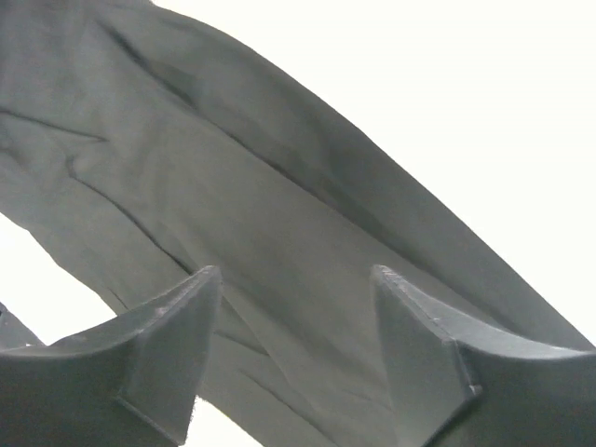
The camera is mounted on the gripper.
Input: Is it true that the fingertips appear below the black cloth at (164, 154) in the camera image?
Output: yes
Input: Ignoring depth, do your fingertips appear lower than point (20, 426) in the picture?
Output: no
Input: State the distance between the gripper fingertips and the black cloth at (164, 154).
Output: 20.0 centimetres
